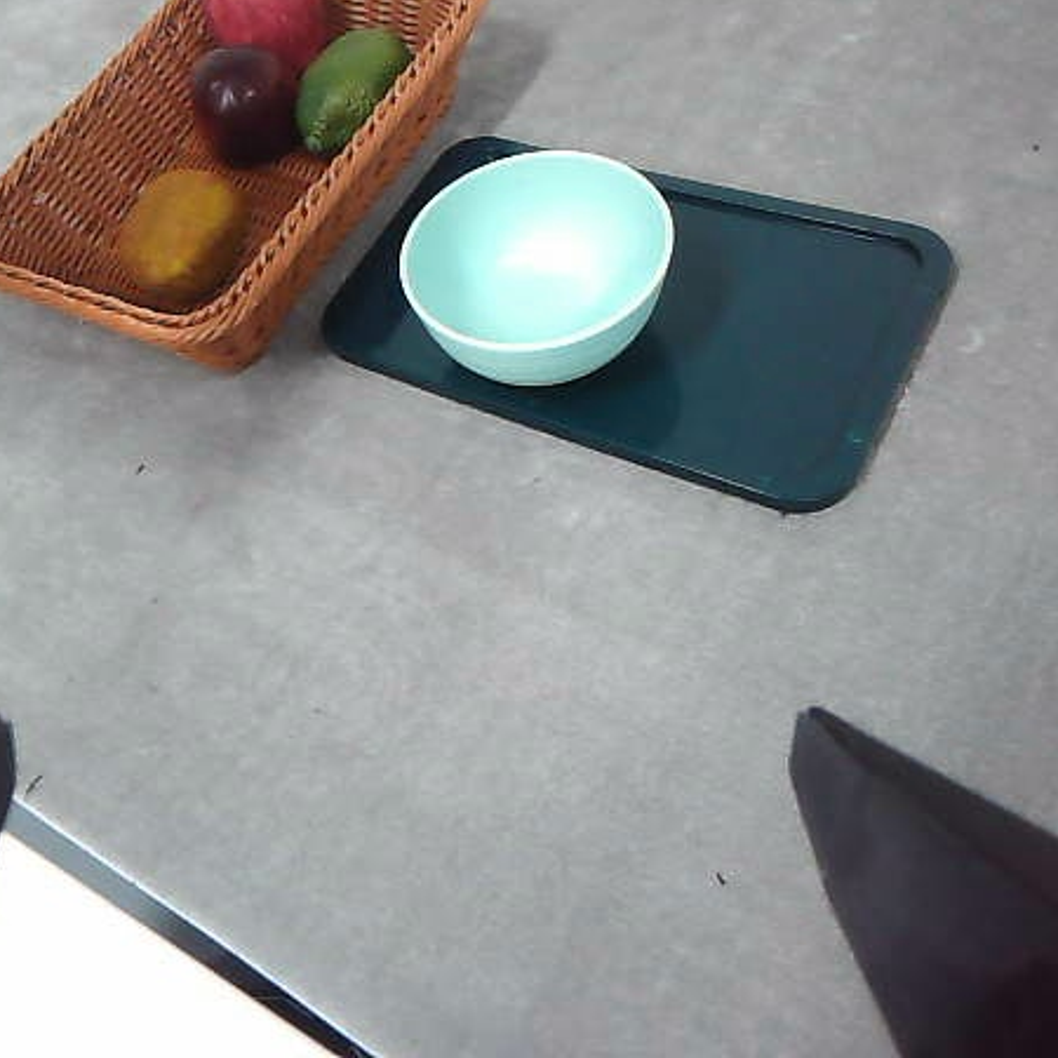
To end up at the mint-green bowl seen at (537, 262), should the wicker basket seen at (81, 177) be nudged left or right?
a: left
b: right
b
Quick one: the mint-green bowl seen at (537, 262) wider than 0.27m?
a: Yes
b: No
b
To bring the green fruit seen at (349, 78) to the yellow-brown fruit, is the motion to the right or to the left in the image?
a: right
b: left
b
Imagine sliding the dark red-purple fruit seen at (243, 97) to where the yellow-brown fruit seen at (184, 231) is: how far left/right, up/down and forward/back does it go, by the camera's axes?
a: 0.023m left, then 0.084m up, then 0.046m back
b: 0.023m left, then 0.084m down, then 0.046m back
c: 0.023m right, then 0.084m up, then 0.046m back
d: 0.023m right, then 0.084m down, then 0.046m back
b
